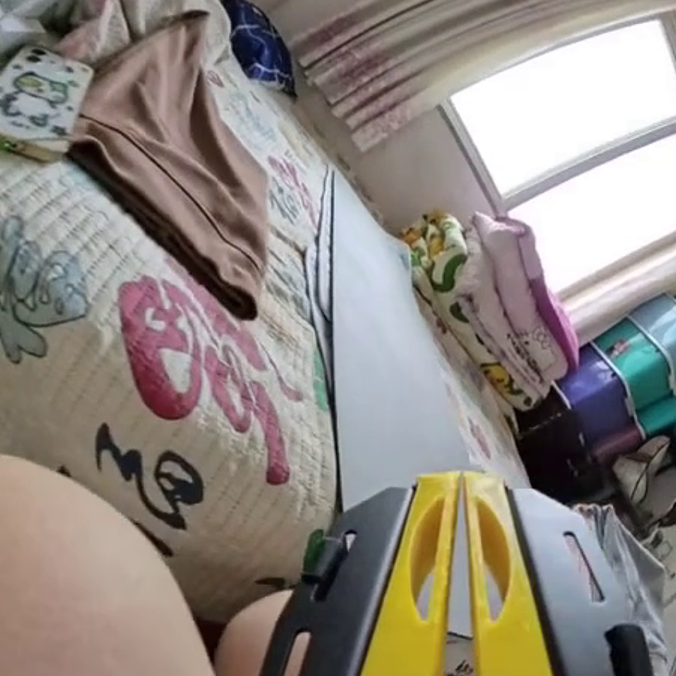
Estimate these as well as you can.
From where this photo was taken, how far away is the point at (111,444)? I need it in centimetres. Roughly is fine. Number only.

32

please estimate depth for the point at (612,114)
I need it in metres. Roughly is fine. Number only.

2.52

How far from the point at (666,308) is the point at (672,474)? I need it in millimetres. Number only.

1291

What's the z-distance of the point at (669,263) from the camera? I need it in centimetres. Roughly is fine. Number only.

262

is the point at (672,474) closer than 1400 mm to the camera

No

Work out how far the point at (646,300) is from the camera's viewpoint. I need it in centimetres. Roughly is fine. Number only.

267

